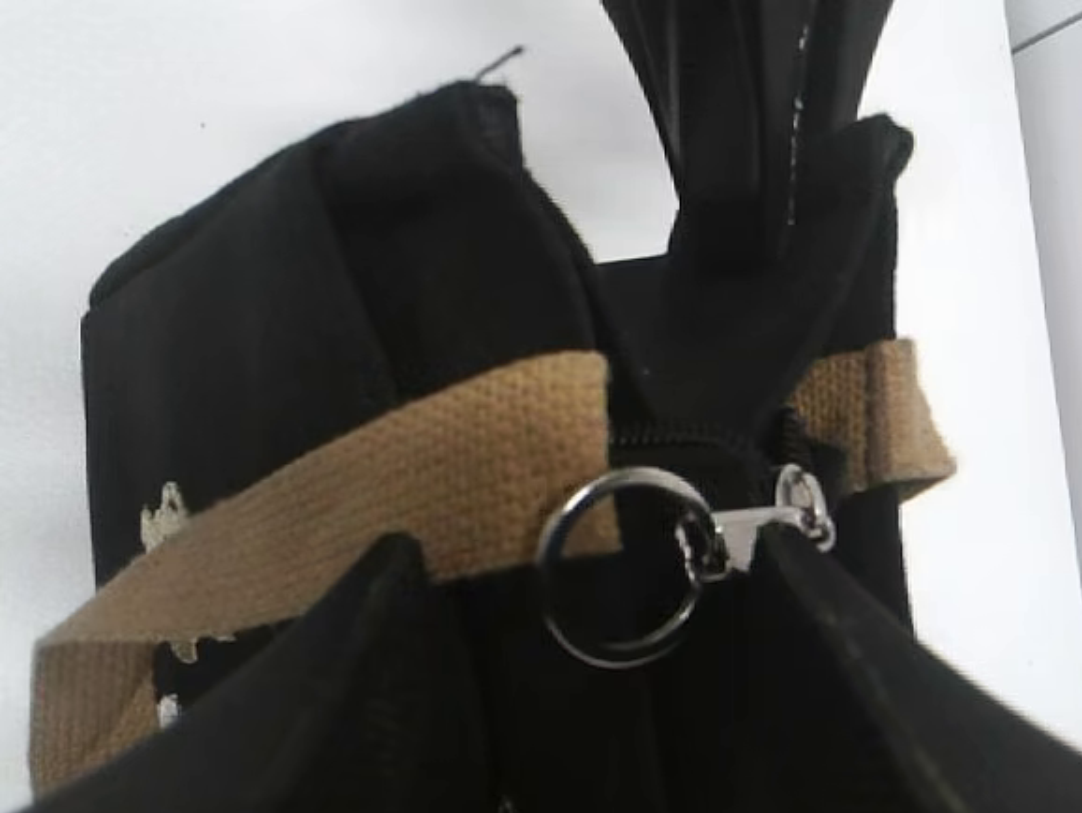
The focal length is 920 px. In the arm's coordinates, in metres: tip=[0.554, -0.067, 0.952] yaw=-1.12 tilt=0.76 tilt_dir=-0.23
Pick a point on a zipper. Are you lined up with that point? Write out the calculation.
Zipper: at (674, 441)
Going straight down, the gripper lands at: (594, 608)
Offset right in the picture ≈ 0.009 m
Offset up in the picture ≈ 0.022 m
Picture right, in the arm's axes = (cos(yaw), sin(yaw)) = (cos(-1.12), sin(-1.12)) = (0.436, -0.900)
Picture up, in the arm's axes = (-sin(yaw), cos(yaw)) = (0.900, 0.436)
Move = offset right × picture right + offset up × picture up = 0.009 × (0.436, -0.900) + 0.022 × (0.900, 0.436) = (0.024, 0.001) m
Goal = tip + move = (0.554, -0.067) + (0.024, 0.001) = (0.578, -0.066) m
Distance to move = √(0.024² + 0.001²) = 0.024 m
Lined up (within 0.02 m)? 0.024 ≥ 0.02, so no
